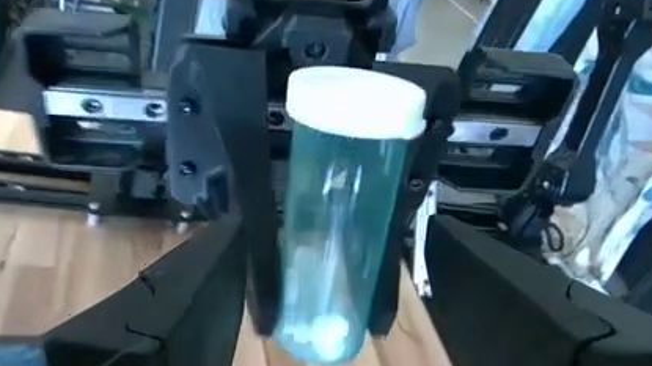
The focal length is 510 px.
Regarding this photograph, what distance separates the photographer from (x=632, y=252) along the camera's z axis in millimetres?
2229

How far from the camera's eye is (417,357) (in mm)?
611

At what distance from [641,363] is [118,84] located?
0.168m

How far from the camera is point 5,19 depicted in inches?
75.65

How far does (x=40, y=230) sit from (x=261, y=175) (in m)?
0.516

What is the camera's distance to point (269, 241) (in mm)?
136

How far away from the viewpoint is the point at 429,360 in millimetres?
613

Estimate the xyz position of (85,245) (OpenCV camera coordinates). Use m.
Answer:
(-0.271, 0.070, 0.563)

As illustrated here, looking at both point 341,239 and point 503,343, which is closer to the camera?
point 503,343

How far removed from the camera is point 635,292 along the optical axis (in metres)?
2.158

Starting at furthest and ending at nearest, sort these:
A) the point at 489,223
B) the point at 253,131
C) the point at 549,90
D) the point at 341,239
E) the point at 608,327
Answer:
the point at 489,223, the point at 549,90, the point at 253,131, the point at 341,239, the point at 608,327

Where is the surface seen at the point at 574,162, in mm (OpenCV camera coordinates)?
(373, -32, 783)

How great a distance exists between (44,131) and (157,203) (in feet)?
1.497

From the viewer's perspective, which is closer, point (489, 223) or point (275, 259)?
point (275, 259)

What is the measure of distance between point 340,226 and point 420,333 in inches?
21.79

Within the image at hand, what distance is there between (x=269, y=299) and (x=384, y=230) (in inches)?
1.35

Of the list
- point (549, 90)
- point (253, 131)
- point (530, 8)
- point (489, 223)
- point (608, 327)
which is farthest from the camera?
point (489, 223)

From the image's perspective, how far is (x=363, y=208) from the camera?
12.6 cm

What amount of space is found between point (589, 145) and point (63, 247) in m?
0.748

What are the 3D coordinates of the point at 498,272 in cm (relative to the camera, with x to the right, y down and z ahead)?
(2.6, 1.3, 8.0)

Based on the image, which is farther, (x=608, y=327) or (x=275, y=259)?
(x=275, y=259)

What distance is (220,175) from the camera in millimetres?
149

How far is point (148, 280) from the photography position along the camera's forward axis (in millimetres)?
72
